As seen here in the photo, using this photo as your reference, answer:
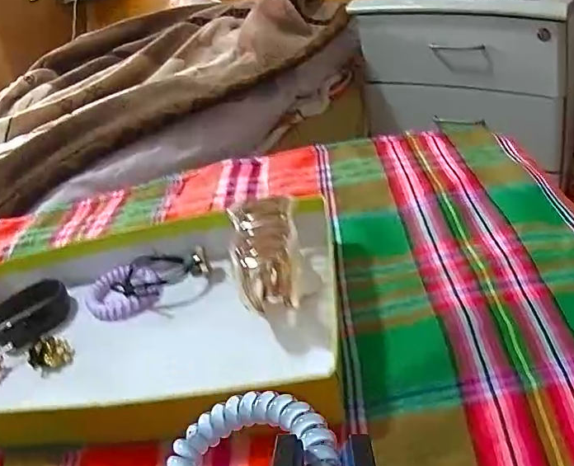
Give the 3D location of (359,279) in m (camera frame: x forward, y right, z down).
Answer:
(0.290, 0.041, 0.026)

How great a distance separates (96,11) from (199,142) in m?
1.63

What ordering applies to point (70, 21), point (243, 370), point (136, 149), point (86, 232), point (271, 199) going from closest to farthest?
point (243, 370), point (271, 199), point (86, 232), point (136, 149), point (70, 21)

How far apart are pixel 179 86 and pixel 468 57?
1.593ft

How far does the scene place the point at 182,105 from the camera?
71.7 cm

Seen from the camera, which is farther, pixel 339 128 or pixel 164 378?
pixel 339 128

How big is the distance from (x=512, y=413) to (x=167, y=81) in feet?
2.39

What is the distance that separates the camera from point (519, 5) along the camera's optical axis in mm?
721

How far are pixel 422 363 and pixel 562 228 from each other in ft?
0.47

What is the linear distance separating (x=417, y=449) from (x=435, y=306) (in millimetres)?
87

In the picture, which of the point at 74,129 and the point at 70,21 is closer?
the point at 74,129

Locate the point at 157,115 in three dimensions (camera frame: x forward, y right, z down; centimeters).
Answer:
(69.8, -18.3, -17.1)

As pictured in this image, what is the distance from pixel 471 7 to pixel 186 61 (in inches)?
25.16

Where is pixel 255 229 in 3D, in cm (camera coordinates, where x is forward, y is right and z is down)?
(26.7, -1.7, -0.2)

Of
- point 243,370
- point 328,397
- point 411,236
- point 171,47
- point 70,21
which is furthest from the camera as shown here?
point 70,21

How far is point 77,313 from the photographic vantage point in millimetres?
316

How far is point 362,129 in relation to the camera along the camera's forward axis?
1.00 meters

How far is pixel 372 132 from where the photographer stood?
39.71 inches

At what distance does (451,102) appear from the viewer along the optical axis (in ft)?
2.87

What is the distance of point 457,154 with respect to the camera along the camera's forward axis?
40.3 cm

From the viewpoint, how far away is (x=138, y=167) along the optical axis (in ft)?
2.20

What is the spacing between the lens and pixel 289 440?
0.11 metres

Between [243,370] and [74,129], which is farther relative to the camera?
[74,129]
